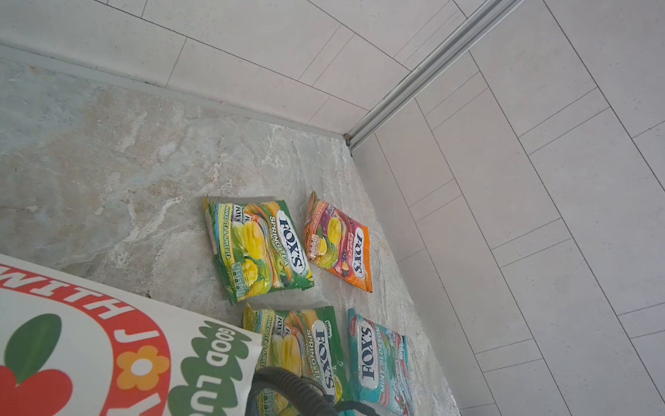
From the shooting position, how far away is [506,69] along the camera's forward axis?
2.195ft

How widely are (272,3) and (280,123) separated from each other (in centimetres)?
20.6

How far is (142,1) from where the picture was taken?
420 millimetres

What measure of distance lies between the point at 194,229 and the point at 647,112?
2.302 feet

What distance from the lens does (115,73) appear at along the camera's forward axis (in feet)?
1.539

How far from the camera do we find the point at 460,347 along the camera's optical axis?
71.1cm

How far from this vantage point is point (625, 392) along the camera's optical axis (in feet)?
1.778

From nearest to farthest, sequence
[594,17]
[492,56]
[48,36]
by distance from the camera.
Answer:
[48,36]
[594,17]
[492,56]

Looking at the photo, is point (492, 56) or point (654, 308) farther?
point (492, 56)

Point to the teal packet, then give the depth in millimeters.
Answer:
[381,363], 496 millimeters

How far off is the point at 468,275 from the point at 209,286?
0.542 meters

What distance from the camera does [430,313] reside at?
75.5 centimetres

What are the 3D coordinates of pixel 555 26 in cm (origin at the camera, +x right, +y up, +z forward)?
(39.1, 29.2, 62.1)

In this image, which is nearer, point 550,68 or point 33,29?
point 33,29

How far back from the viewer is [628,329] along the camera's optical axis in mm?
544

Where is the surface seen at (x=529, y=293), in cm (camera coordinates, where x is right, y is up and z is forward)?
(38.2, -15.8, 63.4)

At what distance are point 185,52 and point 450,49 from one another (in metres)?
0.513

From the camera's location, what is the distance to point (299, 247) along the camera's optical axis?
0.504 metres
